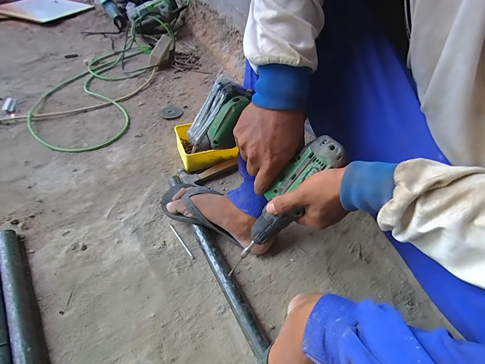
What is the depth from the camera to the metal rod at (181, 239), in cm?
53.0
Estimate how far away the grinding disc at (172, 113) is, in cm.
80.7
